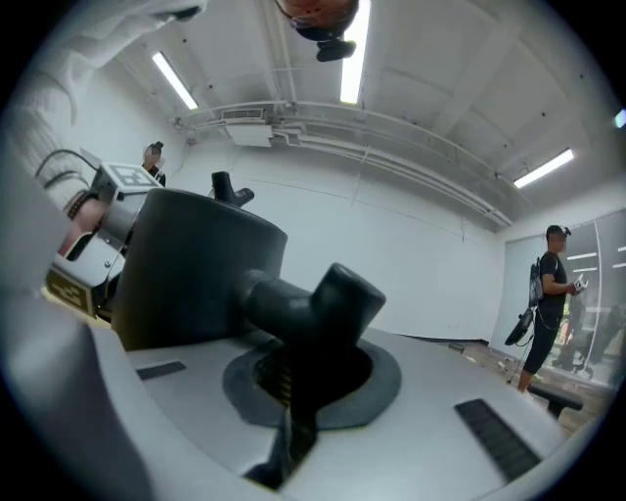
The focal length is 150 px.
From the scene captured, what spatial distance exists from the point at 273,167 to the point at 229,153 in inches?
56.97

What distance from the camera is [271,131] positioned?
2.376m

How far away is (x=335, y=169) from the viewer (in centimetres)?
264.7

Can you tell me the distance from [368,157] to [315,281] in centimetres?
232.5

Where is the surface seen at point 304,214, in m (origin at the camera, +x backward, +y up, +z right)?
(-2.581, 0.553, -0.163)

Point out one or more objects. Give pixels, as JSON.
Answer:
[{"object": "person", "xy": [552, 294]}]

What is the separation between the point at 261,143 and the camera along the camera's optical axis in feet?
9.054

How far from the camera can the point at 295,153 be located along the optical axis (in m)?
2.790

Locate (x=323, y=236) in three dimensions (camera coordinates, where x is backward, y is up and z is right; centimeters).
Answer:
(-249.6, 16.3, 16.0)

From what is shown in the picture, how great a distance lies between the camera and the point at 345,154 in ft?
8.470

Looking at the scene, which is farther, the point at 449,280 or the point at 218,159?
the point at 218,159

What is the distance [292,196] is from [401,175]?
2.168 metres

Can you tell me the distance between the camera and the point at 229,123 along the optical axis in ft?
7.923

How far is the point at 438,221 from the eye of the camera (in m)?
2.308

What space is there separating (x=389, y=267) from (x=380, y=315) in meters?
0.826

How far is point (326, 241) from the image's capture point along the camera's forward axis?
8.138 feet

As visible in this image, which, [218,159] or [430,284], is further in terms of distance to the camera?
[218,159]
